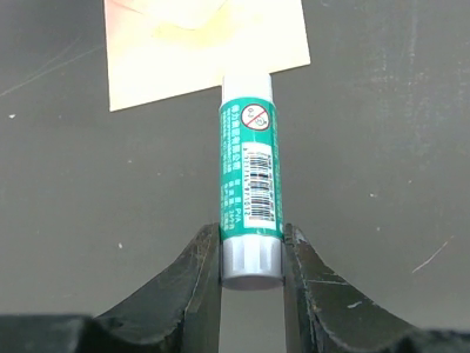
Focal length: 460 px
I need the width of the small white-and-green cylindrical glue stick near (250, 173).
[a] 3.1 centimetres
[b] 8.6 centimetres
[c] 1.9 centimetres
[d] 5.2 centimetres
[c]
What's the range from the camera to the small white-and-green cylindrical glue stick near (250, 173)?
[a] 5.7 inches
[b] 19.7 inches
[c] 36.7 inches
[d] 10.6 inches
[a]
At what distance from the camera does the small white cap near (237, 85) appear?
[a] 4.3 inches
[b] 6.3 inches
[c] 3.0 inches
[b]
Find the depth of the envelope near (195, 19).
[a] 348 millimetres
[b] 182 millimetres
[a]
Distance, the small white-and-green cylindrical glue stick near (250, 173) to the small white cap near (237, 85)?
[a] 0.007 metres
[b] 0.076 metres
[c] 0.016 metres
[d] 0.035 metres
[d]
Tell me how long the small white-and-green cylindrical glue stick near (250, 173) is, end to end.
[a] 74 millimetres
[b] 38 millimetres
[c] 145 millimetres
[a]
